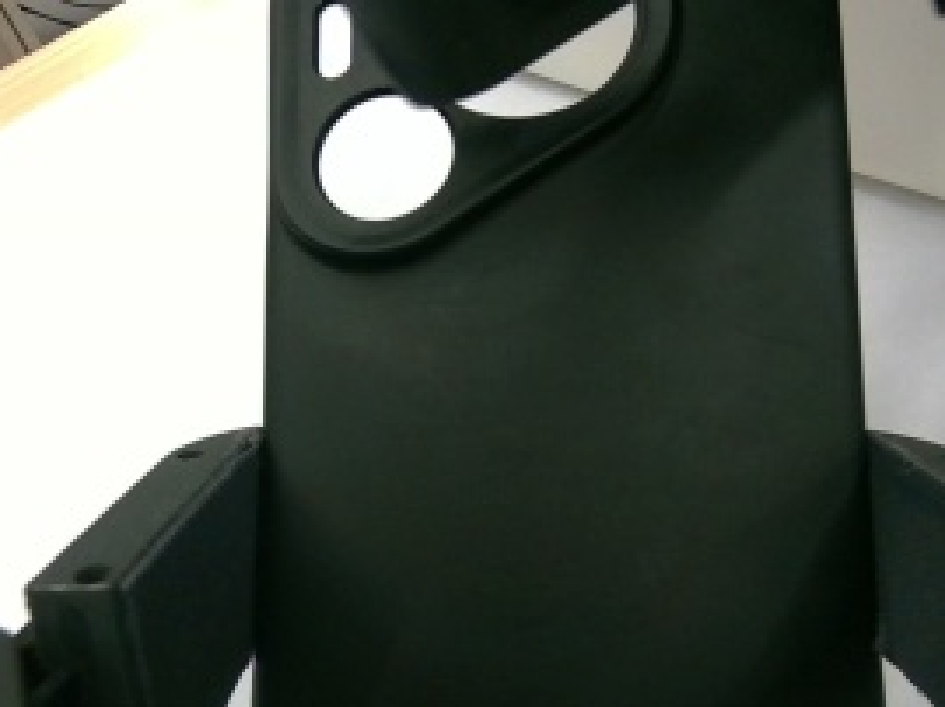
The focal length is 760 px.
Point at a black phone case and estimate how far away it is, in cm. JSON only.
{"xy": [565, 659], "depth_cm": 8.6}
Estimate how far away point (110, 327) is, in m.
0.253
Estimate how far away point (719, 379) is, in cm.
8.6
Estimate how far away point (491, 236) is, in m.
0.088
